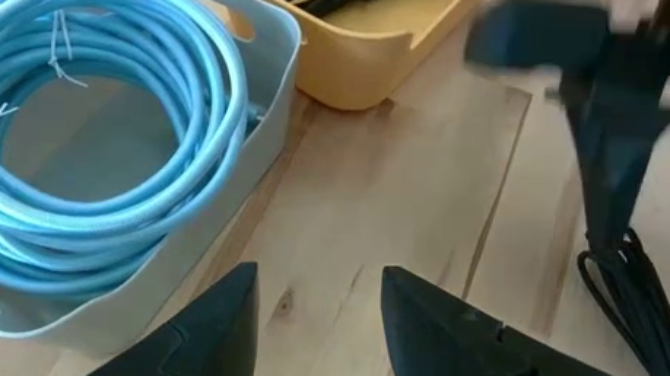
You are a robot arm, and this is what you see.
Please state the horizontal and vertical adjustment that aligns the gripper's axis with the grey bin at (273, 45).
13 mm left; 48 mm up
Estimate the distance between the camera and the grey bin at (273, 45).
approx. 258 mm
